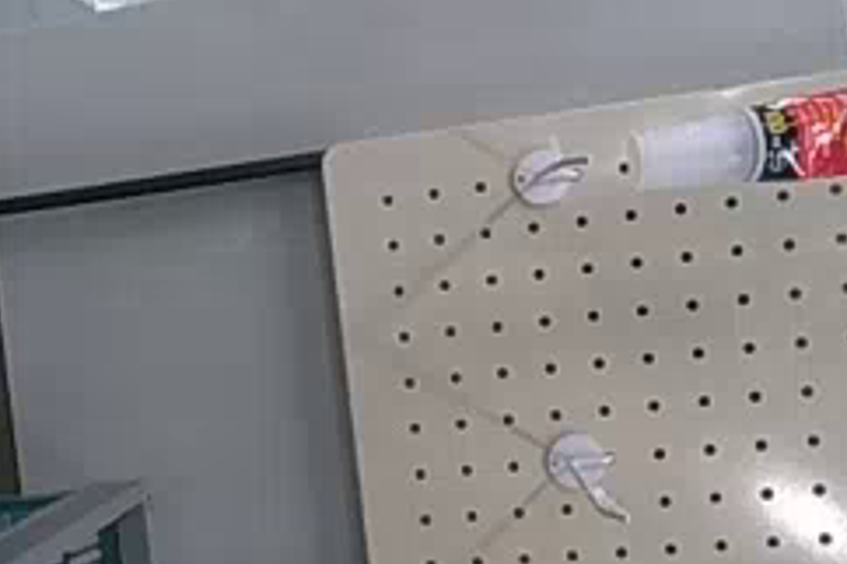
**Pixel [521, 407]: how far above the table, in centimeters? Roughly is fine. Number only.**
3

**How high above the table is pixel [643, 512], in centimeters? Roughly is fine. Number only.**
3

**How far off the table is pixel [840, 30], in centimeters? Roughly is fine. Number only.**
0

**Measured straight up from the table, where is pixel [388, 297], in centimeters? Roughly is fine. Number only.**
3

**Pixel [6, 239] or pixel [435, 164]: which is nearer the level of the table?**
pixel [6, 239]

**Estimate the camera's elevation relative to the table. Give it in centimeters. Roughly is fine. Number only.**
51

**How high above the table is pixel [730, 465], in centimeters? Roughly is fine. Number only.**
3

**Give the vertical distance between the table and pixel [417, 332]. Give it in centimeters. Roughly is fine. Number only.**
3

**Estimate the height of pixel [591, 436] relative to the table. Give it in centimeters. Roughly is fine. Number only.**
3

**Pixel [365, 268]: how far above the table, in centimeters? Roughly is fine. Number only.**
3

